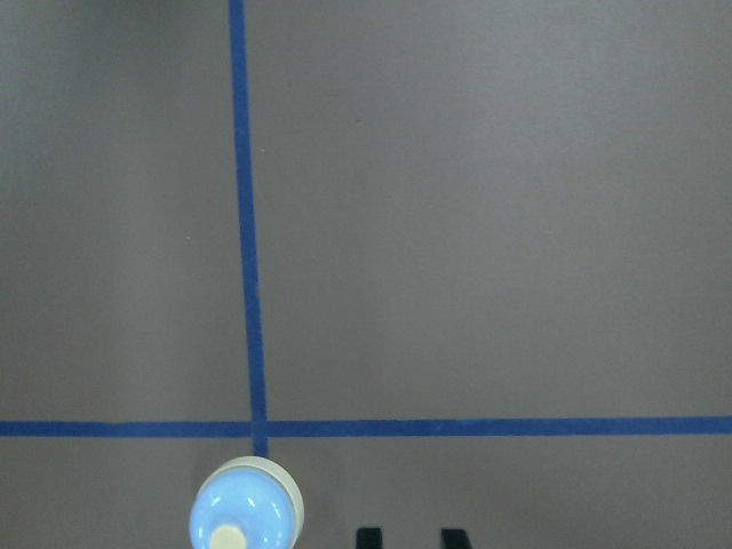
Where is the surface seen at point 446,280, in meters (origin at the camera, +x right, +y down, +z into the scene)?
(0.048, 0.005, 0.313)

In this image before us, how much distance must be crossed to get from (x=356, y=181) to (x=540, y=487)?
0.210 metres

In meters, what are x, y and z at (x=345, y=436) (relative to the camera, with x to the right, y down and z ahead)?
(-0.012, 0.099, 0.318)

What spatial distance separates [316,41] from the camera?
0.325m

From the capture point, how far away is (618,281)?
0.992 ft

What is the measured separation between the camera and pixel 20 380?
1.130 feet

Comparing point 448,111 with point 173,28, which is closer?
point 448,111

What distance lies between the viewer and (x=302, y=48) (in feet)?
1.071

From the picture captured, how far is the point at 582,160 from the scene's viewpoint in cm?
30.6

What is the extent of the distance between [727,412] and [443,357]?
0.526 feet

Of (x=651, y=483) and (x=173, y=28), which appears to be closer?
(x=651, y=483)

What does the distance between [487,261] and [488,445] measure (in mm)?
108

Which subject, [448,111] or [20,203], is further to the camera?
[20,203]

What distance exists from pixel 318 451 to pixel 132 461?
0.121 m

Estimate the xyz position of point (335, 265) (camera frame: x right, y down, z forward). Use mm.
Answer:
(-19, -4, 321)

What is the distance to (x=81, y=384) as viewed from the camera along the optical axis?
33.9 centimetres

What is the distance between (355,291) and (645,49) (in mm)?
219

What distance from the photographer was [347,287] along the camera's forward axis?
320 mm

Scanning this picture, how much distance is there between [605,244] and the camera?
304 mm

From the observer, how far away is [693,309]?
0.976 feet

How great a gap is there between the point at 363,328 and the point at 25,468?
0.790 feet
